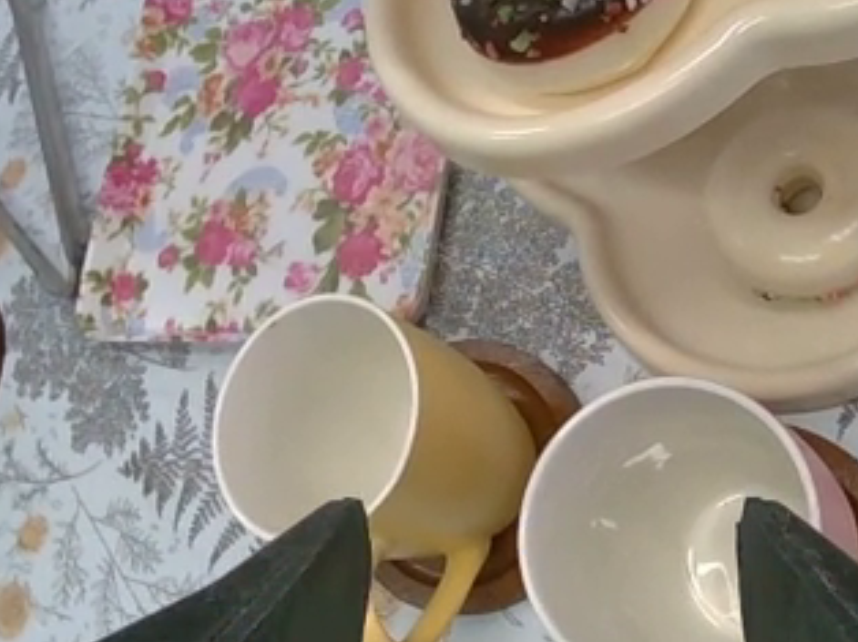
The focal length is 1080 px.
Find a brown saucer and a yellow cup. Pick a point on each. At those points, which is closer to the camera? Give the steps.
Brown saucer: pixel (526, 381), depth ≈ 41.9 cm
Yellow cup: pixel (345, 402), depth ≈ 38.0 cm
Depths: 38.0 < 41.9
Closer: yellow cup
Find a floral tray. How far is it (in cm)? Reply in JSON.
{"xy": [271, 181], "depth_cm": 52.1}
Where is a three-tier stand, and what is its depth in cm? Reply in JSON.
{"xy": [793, 47], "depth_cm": 25.4}
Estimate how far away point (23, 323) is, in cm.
58.6
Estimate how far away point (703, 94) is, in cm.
26.1
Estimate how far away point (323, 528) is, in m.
0.129
